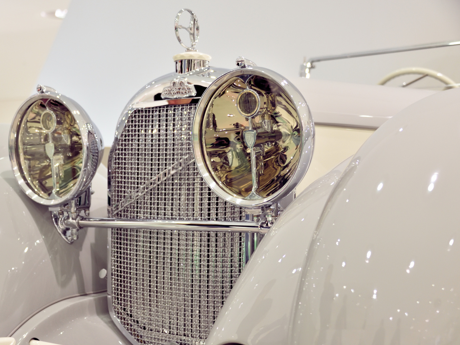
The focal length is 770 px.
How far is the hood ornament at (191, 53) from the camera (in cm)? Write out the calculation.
Edge pixels: (179, 11), (196, 69)
Physical size ≈ 14.8 cm
Size in pixels = √((196 − 179)² + (69 − 11)²) = 60 px
Depth = focal length × physical size / size in pixels = 770 × 14.8 / 60 = 189.9 cm
